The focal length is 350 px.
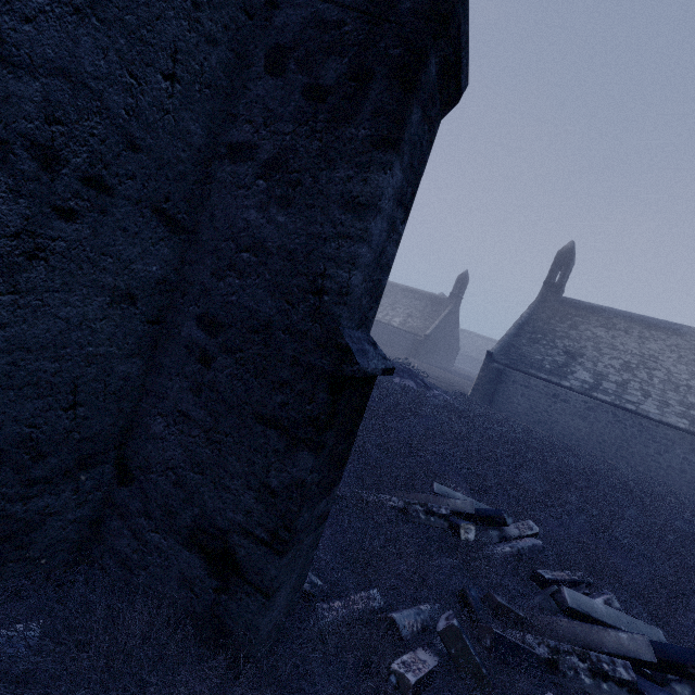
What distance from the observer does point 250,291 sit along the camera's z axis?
1942 millimetres

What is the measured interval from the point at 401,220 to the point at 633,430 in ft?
71.7

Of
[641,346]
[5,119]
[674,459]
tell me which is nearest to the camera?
[5,119]

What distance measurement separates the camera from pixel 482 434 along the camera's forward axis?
35.4ft

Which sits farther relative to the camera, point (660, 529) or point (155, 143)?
point (660, 529)

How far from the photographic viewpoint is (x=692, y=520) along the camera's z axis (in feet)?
35.5

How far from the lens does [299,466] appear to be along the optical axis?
1840 millimetres

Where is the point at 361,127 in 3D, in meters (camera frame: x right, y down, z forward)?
(0.07, -1.11, 1.75)

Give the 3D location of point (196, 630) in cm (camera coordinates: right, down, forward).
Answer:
(-88, 165, 203)

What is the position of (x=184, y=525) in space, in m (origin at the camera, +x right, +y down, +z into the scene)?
(-0.97, 1.06, 2.07)

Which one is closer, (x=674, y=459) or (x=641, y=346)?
(x=674, y=459)

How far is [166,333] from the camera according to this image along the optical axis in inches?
83.7

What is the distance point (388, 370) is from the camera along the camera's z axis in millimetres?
2154

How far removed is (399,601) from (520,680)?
3.29 feet

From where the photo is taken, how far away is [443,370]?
132ft

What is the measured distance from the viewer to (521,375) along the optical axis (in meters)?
21.0

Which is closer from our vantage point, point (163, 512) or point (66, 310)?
point (66, 310)

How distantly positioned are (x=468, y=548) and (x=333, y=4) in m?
4.84

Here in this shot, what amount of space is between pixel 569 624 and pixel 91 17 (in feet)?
17.3

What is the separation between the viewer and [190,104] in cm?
184

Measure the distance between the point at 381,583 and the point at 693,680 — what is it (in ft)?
9.09

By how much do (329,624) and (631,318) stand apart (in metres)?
28.5

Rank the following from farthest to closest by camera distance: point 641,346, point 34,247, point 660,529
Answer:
point 641,346 > point 660,529 > point 34,247
